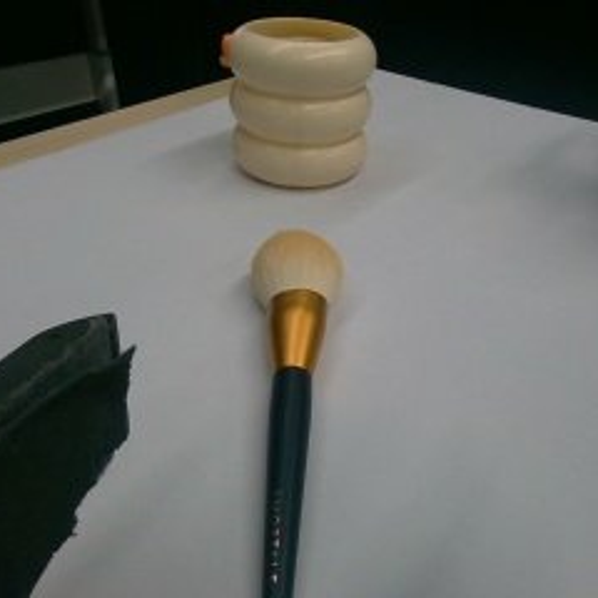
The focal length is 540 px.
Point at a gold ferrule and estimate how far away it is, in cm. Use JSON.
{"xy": [297, 305], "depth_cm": 25.4}
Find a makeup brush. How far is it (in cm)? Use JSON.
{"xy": [297, 267], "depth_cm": 26.7}
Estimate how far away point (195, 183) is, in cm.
39.5
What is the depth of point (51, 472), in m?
0.07
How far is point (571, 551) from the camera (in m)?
0.19
